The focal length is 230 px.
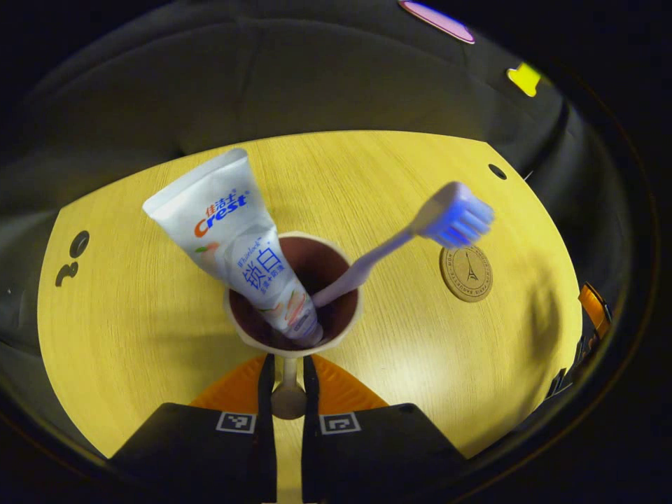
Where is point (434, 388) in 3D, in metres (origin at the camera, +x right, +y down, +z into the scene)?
(0.120, 0.166, 0.189)

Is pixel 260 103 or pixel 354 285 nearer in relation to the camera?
pixel 354 285

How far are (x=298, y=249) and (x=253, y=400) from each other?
10.9 centimetres

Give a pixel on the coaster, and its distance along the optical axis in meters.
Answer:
(466, 273), 0.260 meters

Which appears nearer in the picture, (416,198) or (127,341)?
(127,341)

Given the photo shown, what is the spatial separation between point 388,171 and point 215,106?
0.866 feet

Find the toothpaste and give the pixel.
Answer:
(243, 244)

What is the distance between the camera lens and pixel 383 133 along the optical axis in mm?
380

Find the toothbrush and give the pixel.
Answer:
(404, 238)

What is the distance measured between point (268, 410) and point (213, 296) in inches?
6.28

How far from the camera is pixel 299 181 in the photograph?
0.281 m

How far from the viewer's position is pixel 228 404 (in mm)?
67

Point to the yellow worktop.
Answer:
[138, 307]

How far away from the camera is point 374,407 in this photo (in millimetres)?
76

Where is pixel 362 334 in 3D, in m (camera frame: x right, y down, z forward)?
(0.029, 0.090, 0.206)

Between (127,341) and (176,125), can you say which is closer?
(127,341)

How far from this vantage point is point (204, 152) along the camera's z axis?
278 mm

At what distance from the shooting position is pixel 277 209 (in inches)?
10.04

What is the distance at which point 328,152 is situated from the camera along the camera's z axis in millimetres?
318

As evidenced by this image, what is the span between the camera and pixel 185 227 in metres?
0.066

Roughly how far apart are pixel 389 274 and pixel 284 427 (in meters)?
0.211
